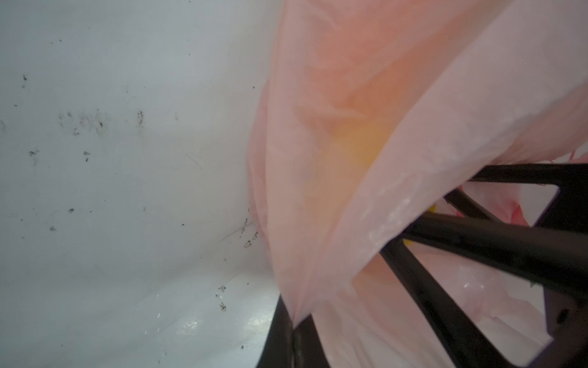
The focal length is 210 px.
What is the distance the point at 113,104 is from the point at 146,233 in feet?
0.29

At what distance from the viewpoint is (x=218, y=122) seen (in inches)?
6.33

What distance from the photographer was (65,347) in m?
0.13

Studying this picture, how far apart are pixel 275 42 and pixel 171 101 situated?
0.303 feet

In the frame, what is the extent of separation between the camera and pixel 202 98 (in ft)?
0.53

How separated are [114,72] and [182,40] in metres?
0.05

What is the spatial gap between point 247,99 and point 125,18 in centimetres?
10.6

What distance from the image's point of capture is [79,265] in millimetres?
138

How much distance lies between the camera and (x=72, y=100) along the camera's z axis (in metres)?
0.15

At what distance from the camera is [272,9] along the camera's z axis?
0.17 metres

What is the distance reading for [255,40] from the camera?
171 mm

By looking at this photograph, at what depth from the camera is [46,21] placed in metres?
0.15

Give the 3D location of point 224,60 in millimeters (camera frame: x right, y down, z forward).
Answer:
(-54, -91, 166)

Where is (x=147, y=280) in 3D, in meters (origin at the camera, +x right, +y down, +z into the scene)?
(-0.098, 0.060, 0.144)

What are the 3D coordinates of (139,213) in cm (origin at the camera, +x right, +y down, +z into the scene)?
(-10.6, 1.9, 14.7)

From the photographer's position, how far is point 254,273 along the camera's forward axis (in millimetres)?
155

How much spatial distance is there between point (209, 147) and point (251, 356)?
0.14 m
